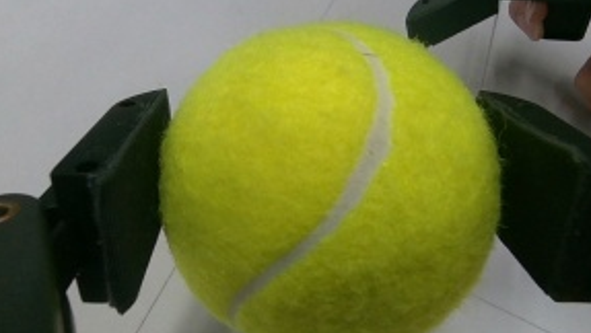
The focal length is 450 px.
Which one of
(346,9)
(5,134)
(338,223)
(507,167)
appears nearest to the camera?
(338,223)

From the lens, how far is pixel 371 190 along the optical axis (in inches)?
2.80

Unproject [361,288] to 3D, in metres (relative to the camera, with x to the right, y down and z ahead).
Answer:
(0.011, 0.020, 0.073)

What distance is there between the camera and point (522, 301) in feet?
0.591

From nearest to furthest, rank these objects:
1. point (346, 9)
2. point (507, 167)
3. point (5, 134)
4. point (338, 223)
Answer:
point (338, 223), point (507, 167), point (5, 134), point (346, 9)

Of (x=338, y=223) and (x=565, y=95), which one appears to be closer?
(x=338, y=223)

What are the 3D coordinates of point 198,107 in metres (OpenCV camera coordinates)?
(-0.018, -0.011, 0.083)

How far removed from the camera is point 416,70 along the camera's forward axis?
80 millimetres

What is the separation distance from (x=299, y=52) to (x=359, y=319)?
0.048 m

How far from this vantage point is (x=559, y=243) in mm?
80

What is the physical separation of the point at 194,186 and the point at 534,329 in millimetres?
158

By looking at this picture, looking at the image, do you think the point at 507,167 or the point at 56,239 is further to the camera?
the point at 507,167

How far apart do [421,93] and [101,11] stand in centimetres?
18.0

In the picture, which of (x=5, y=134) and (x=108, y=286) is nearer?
(x=108, y=286)

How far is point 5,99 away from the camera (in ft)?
0.557

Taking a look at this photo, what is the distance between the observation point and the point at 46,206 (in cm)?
7.5

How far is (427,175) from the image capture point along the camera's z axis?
0.240 ft

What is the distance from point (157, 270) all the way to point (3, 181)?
0.062 metres

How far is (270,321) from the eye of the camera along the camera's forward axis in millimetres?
79

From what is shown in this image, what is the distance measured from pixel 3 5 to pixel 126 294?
0.175m

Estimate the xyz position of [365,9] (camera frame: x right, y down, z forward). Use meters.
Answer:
(0.040, -0.090, 0.253)

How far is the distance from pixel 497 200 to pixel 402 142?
0.025 m

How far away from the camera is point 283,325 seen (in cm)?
7.8
